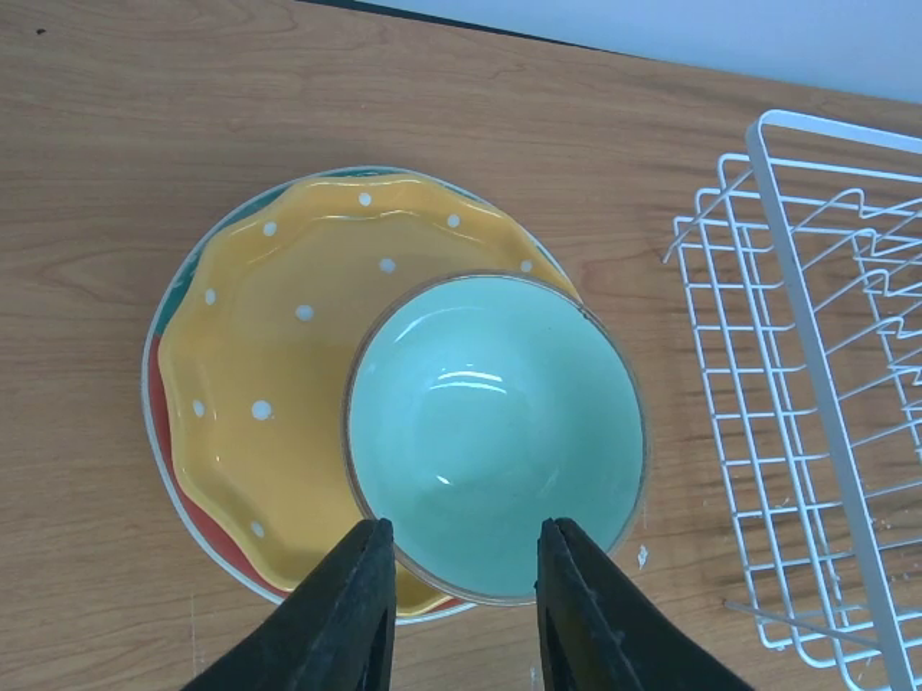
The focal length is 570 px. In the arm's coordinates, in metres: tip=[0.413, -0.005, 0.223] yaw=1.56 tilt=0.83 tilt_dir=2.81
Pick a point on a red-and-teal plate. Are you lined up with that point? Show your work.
Red-and-teal plate: at (229, 549)
Spot straight below the gripper: (331, 548)
Offset right in the image: about -0.045 m
Offset up in the image: about 0.000 m
Image right, in the arm's axes = (cos(yaw), sin(yaw)) = (cos(1.56), sin(1.56)) = (0.011, 1.000)
Image up, in the arm's axes = (-sin(yaw), cos(yaw)) = (-1.000, 0.011)
Move = offset right * image right + offset up * image up = -0.045 * (0.011, 1.000) + 0.000 * (-1.000, 0.011) = (0.000, -0.045) m
Goal = tip + move = (0.413, -0.005) + (0.000, -0.045) = (0.413, -0.050) m
Distance to move = sqrt(0.000^2 + (-0.045)^2) = 0.045 m
Lined up (within 0.02 m)? 0.045 >= 0.02, so no
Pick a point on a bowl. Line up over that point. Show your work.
Bowl: at (494, 434)
Spot straight below the gripper: (331, 548)
Offset right in the image: about 0.057 m
Offset up in the image: about 0.047 m
Image right, in the arm's axes = (cos(yaw), sin(yaw)) = (cos(1.56), sin(1.56)) = (0.011, 1.000)
Image up, in the arm's axes = (-sin(yaw), cos(yaw)) = (-1.000, 0.011)
Move = offset right * image right + offset up * image up = 0.057 * (0.011, 1.000) + 0.047 * (-1.000, 0.011) = (-0.046, 0.058) m
Goal = tip + move = (0.413, -0.005) + (-0.046, 0.058) = (0.367, 0.053) m
Distance to move = sqrt((-0.046)^2 + 0.058^2) = 0.074 m
Lined up already (within 0.02 m)? 0.074 >= 0.02, so no
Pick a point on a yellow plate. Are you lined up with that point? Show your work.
Yellow plate: at (265, 389)
Spot straight below the gripper: (331, 548)
Offset right in the image: about -0.039 m
Offset up in the image: about 0.064 m
Image right, in the arm's axes = (cos(yaw), sin(yaw)) = (cos(1.56), sin(1.56)) = (0.011, 1.000)
Image up, in the arm's axes = (-sin(yaw), cos(yaw)) = (-1.000, 0.011)
Move = offset right * image right + offset up * image up = -0.039 * (0.011, 1.000) + 0.064 * (-1.000, 0.011) = (-0.064, -0.038) m
Goal = tip + move = (0.413, -0.005) + (-0.064, -0.038) = (0.349, -0.043) m
Distance to move = sqrt((-0.064)^2 + (-0.038)^2) = 0.074 m
Lined up (within 0.02 m)? 0.074 >= 0.02, so no
